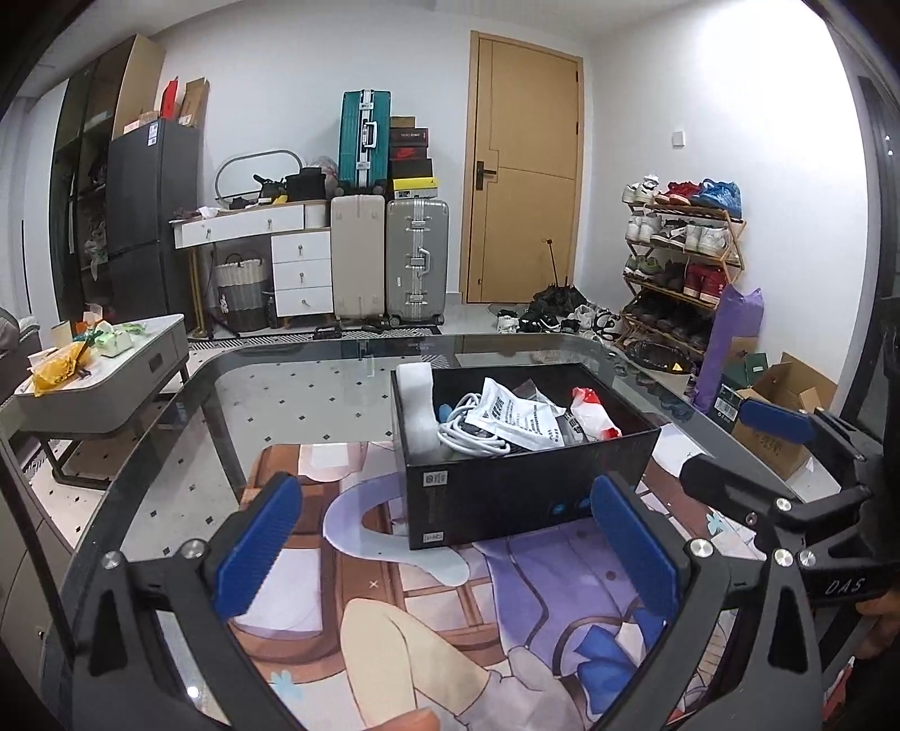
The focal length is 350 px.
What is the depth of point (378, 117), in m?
1.490
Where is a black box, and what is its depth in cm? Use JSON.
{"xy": [479, 498], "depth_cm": 19.1}
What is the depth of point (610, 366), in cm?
55.0
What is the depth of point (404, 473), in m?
0.178
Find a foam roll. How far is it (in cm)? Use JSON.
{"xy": [414, 377], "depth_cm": 23.9}
